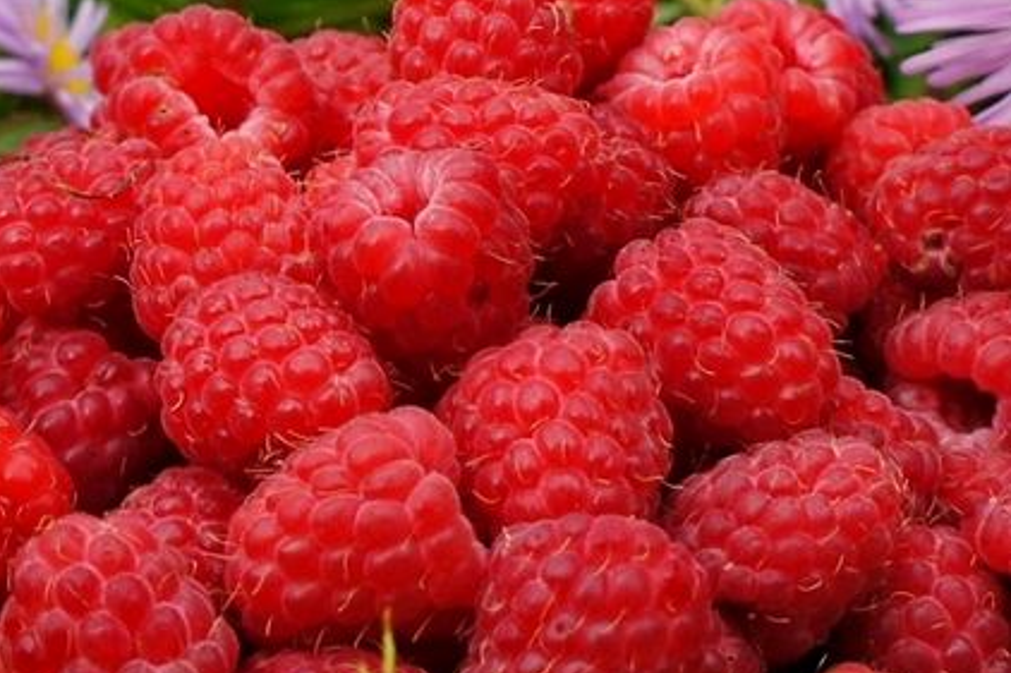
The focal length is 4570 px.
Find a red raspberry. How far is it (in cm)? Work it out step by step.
Pixel: (355, 535)
Edges: (233, 602), (453, 480)
Apparent size = √((453 - 233)² + (602 - 480)²) = 252 px
Physical size ≈ 2.2 cm
Depth = focal length × physical size / apparent size = 4570 × 2.2 / 252 = 39.9 cm
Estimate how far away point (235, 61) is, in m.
0.476
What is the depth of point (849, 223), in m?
0.458
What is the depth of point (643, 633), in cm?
39.2
